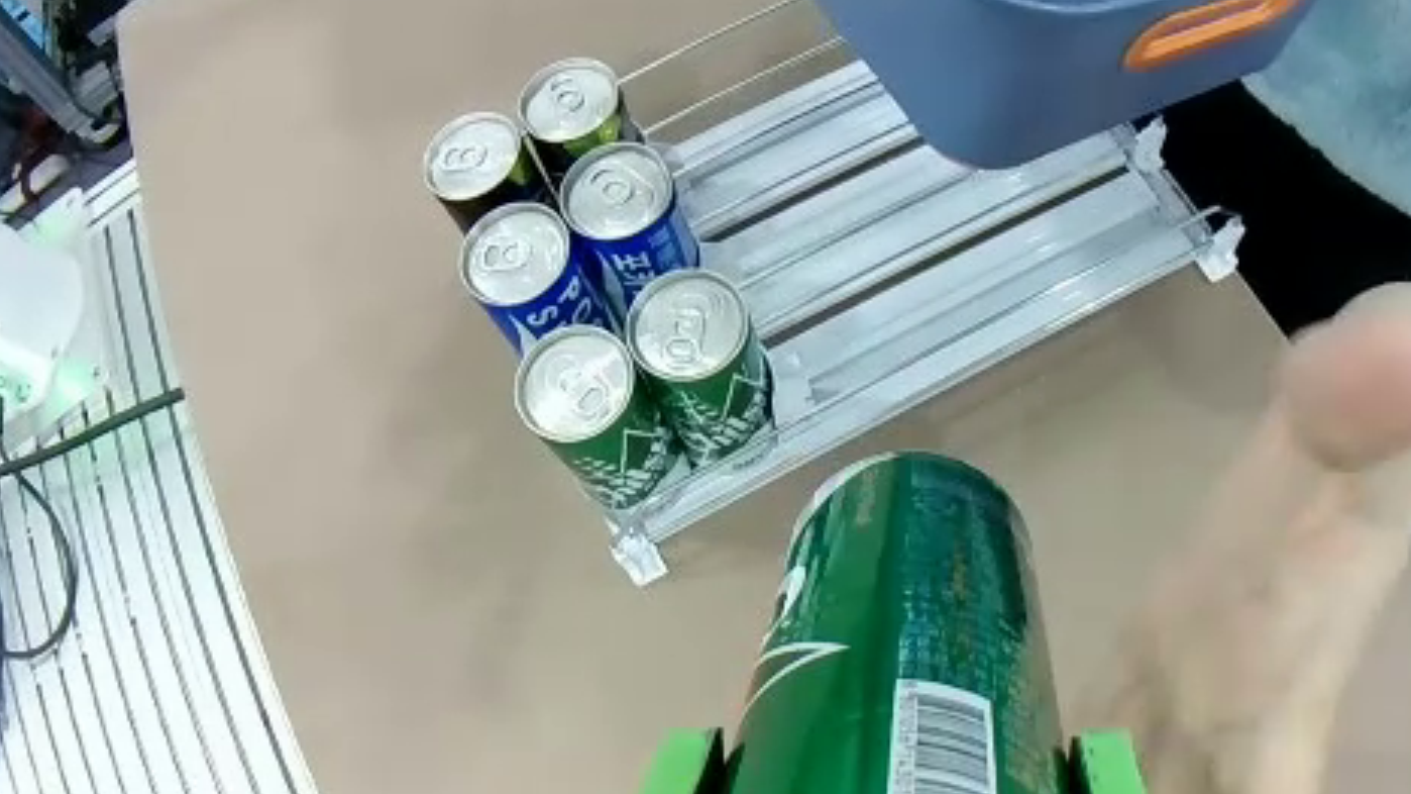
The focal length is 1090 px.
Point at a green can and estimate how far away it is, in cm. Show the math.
Position in the image: (582, 398)
Edges: (556, 452), (637, 379)
Apparent size = √((637 − 556)² + (452 − 379)²) = 109 px
Physical size ≈ 4.6 cm
Depth = focal length × physical size ÷ apparent size = 1090 × 4.6 ÷ 109 = 46.0 cm
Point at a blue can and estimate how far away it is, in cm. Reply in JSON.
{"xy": [522, 271], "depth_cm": 45.6}
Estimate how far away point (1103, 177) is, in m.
0.62
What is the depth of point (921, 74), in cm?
34.8
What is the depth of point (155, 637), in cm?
69.4
